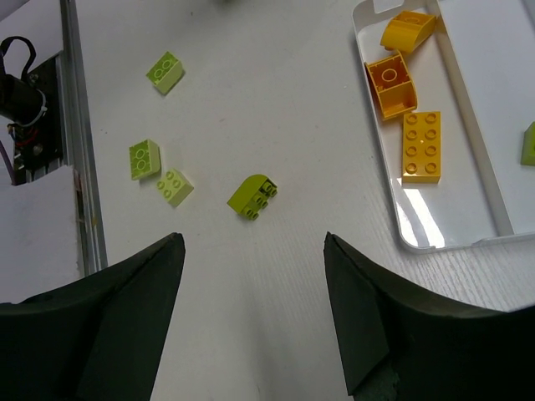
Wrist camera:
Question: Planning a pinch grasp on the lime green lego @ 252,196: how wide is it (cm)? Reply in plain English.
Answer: About 4.6 centimeters across.

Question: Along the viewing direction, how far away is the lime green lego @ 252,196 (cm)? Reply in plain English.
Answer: Somewhere near 33.1 centimeters.

